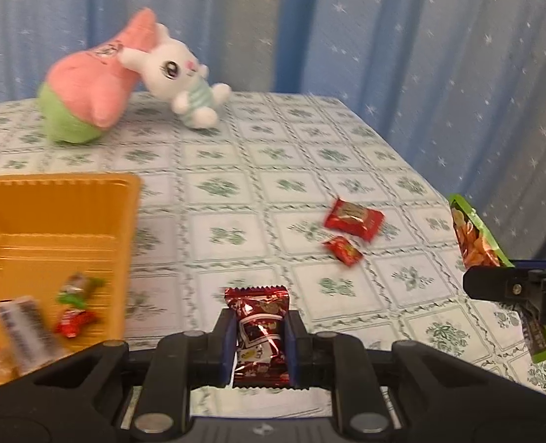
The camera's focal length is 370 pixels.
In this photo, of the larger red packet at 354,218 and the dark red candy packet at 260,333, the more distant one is the larger red packet.
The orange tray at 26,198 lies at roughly 33.6 cm from the camera.
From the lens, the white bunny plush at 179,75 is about 52.7 cm away.
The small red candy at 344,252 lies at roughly 39.9 cm from the camera.
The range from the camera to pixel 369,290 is 37.9 cm.
